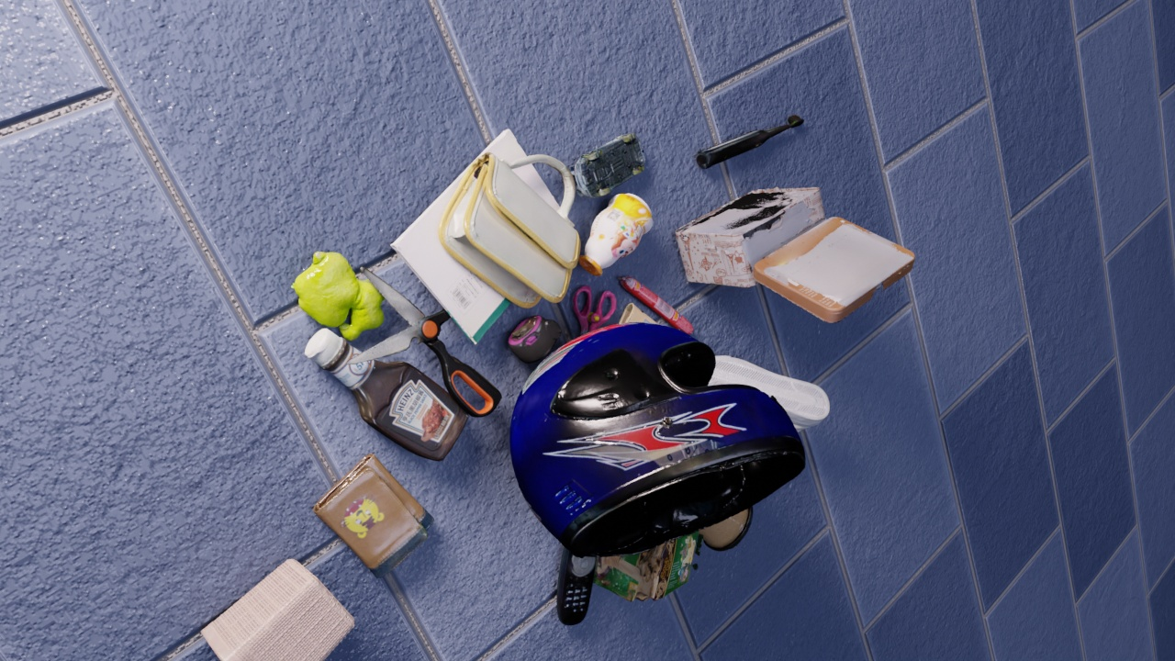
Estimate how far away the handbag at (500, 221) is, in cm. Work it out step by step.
Opposite edges: (524, 157), (524, 308)
True span ≈ 17.2 cm
Span in pixels = 308 - 157 = 151 px
Focal length ≈ 840 px
Depth = focal length * true span / span in pixels = 840 * 17.2 / 151 = 95.7 cm
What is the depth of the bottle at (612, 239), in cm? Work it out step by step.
Opposite edges: (641, 197), (587, 271)
True span ≈ 11.4 cm
Span in pixels = sqrt((641 - 587)^2 + (271 - 197)^2) = 92 px
Depth = focal length * true span / span in pixels = 840 * 11.4 / 92 = 104.1 cm
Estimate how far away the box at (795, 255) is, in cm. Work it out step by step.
Opposite edges: (690, 221), (896, 281)
True span ≈ 28.2 cm
Span in pixels = sqrt((896 - 690)^2 + (281 - 221)^2) = 215 px
Depth = focal length * true span / span in pixels = 840 * 28.2 / 215 = 110.2 cm
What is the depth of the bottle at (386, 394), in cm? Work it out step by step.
Opposite edges: (308, 340), (457, 440)
True span ≈ 19.5 cm
Span in pixels = sqrt((457 - 308)^2 + (440 - 340)^2) = 179 px
Depth = focal length * true span / span in pixels = 840 * 19.5 / 179 = 91.5 cm
